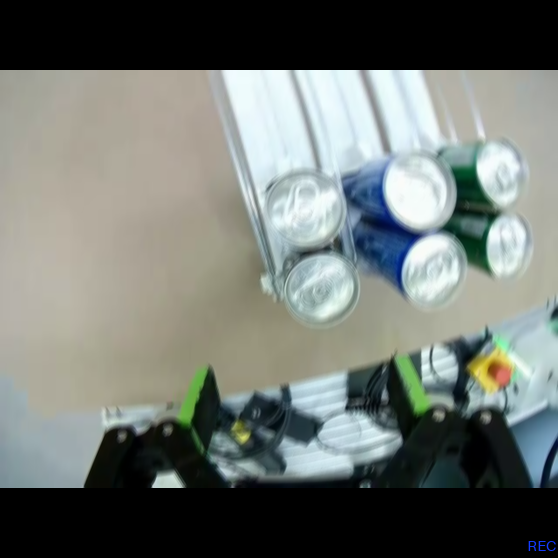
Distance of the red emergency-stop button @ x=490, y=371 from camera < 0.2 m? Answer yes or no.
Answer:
no
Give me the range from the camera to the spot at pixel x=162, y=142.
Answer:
about 0.290 m
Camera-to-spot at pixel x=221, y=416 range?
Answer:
about 0.556 m
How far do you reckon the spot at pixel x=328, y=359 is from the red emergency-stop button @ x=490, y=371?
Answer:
about 0.353 m
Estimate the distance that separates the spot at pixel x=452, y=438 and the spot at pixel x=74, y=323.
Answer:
about 0.419 m
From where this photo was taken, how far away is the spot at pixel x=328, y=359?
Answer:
about 0.375 m
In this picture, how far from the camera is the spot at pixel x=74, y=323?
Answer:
about 0.346 m
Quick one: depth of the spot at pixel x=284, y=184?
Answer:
about 0.195 m
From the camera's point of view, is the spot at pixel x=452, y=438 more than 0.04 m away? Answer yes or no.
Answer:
yes
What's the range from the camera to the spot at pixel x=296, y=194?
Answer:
about 0.195 m
